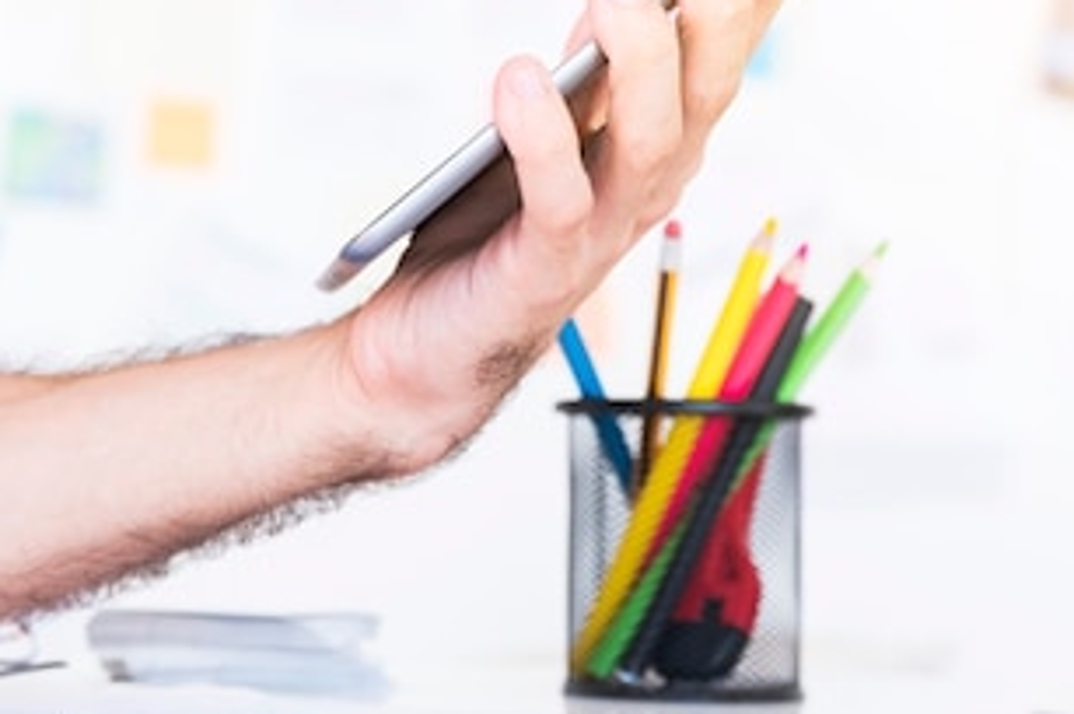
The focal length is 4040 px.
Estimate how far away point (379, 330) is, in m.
1.198
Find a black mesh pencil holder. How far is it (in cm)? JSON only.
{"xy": [683, 547], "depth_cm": 136.3}
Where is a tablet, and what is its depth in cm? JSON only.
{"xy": [592, 57], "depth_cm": 113.3}
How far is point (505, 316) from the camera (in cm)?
117.5
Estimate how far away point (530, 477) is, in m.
2.077
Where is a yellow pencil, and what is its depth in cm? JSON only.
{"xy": [673, 453], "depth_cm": 138.6}
